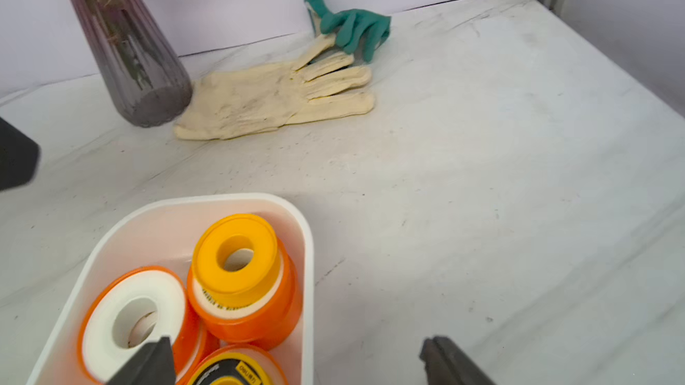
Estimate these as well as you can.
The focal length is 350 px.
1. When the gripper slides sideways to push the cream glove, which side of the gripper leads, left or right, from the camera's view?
Left.
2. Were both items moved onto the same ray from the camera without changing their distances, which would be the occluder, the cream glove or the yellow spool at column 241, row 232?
The yellow spool.
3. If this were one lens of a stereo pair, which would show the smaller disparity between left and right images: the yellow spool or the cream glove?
The cream glove.
